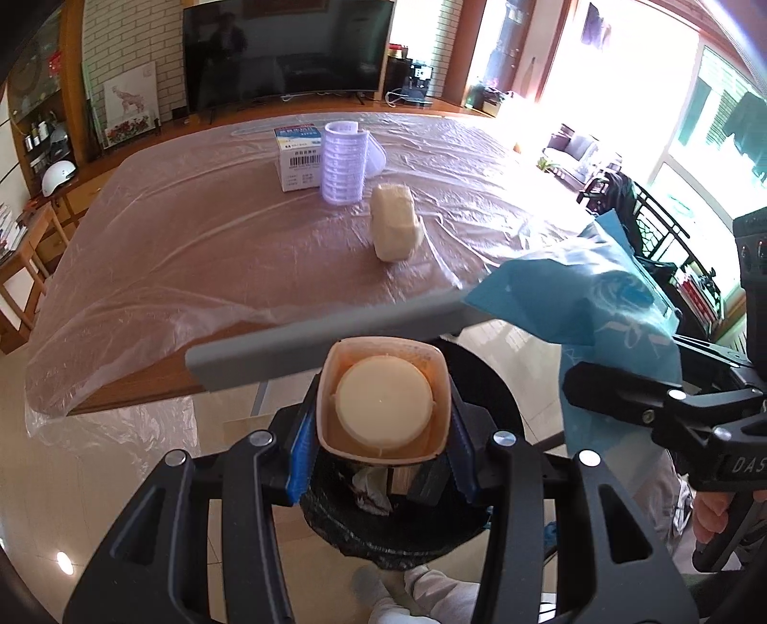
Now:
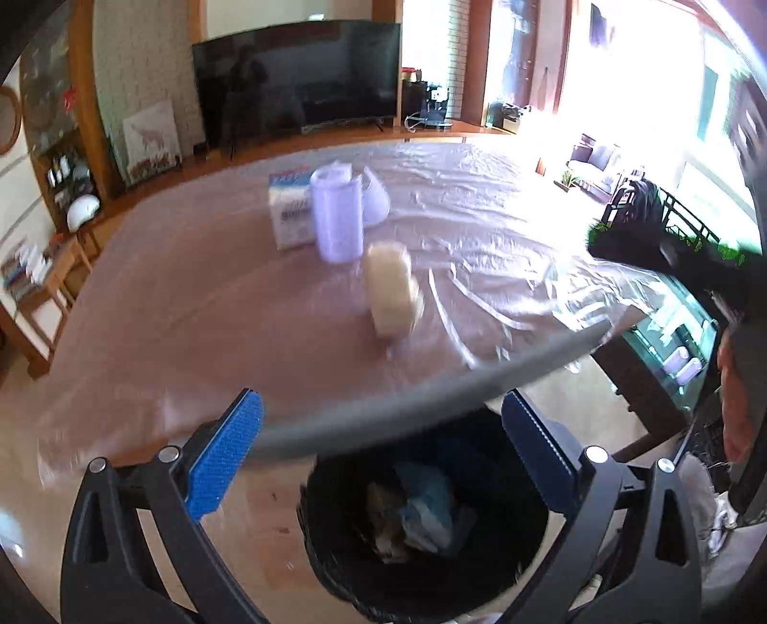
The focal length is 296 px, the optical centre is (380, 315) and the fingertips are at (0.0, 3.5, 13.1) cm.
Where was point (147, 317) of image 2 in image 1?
[151, 248]
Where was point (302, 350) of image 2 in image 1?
[311, 273]
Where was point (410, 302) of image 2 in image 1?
[413, 228]
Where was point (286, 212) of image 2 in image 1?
[296, 158]
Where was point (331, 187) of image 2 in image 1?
[343, 136]
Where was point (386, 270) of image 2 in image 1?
[393, 200]
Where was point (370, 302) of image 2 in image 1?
[374, 232]
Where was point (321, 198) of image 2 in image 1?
[333, 145]
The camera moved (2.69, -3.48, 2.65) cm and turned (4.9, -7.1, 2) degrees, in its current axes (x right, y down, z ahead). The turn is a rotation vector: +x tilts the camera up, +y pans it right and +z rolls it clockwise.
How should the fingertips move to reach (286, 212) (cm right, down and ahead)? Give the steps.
Same point in image 1: (296, 158)
Lens distortion: too large to triangulate
Depth: about 22.9 cm
Right of the camera: about -7.8 cm
Down from the camera: about -8.6 cm
From the fingertips = (right, down, depth) - fingertips = (-7.8, -8.6, 22.9) - (0.0, 3.5, 13.1) = (-7.8, -12.1, 9.8) cm
If I closed now, would that point be between the fingertips? no
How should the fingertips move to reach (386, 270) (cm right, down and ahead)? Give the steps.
Same point in image 1: (393, 200)
Lens distortion: too large to triangulate
Depth: about 16.8 cm
Right of the camera = (x - centre x) * depth / focal length = (386 - 380) * 16.8 / 296 = 0.3 cm
Down from the camera = (y - centre y) * depth / focal length = (270 - 315) * 16.8 / 296 = -2.6 cm
From the fingertips = (right, down, depth) - fingertips = (0.3, -2.6, 16.8) - (0.0, 3.5, 13.1) = (0.3, -6.1, 3.7) cm
If I closed now, would that point be between the fingertips? no
